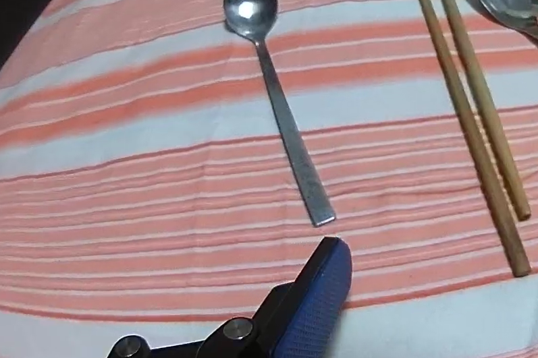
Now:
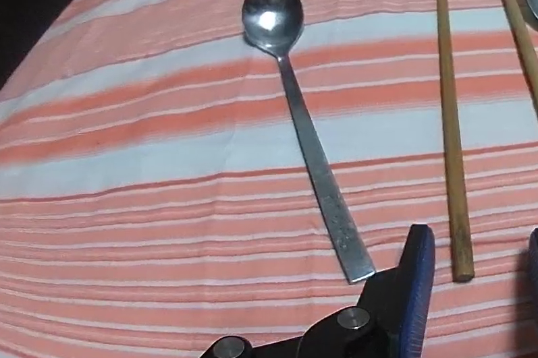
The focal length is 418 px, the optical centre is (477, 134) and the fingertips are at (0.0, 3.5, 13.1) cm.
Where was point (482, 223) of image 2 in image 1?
[425, 177]
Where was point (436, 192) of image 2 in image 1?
[388, 152]
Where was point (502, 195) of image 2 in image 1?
[443, 154]
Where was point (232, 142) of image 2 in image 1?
[218, 116]
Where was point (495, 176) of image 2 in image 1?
[437, 139]
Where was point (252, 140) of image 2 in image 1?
[235, 114]
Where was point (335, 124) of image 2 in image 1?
[306, 98]
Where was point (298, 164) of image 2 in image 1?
[274, 133]
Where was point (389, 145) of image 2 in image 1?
[351, 115]
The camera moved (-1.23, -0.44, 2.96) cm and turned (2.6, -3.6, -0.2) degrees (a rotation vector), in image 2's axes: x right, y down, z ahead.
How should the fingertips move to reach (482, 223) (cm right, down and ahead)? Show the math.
Same point in image 1: (425, 177)
Lens distortion: small
Corrected for the turn = (425, 177) rotated by (-2.6, 3.6, 0.2) degrees = (451, 196)
Disparity in x = 451 − 482 = -31 px
Pixels from centre = 451 − 477 = -26 px
Depth = (focal length × move right − pixels from centre × move ahead) / disparity = (418 × (-1.23) − (-26) × 2.96) / (-31) = (-514.14 − (-76.96)) / (-31) = -437.18 / (-31) = 14.1 cm
Right of the camera = (x − centre x) × depth / focal length = (482 − 477) × 14.1 / 418 = 0.2 cm
Down from the camera = (y − centre y) × depth / focal length = (223 − 134) × 14.1 / 418 = 3.0 cm
From the fingertips = (right, down, depth) − fingertips = (0.2, 3.0, 14.1) − (0.0, 3.5, 13.1) = (0.2, -0.5, 1.0) cm
Would the fingertips close on that exact spot? maybe
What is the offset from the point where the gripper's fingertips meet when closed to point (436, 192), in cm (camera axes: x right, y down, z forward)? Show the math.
Same point in image 1: (388, 152)
Lens distortion: small
Corrected for the turn = (388, 152) rotated by (-2.6, 3.6, 0.2) degrees = (415, 170)
Disparity in y = 170 − 192 = -22 px
Pixels from centre = 170 − 134 = 36 px
Depth = (focal length × move down − pixels from centre × move ahead) / disparity = (418 × (-0.44) − 36 × 2.96) / (-22) = (-183.92 − 106.56) / (-22) = -290.48 / (-22) = 13.2 cm
Right of the camera = (x − centre x) × depth / focal length = (436 − 477) × 13.2 / 418 = -1.3 cm
Down from the camera = (y − centre y) × depth / focal length = (192 − 134) × 13.2 / 418 = 1.8 cm
From the fingertips = (right, down, depth) − fingertips = (-1.3, 1.8, 13.2) − (0.0, 3.5, 13.1) = (-1.3, -1.7, 0.1) cm
Would the fingertips close on that exact spot? maybe
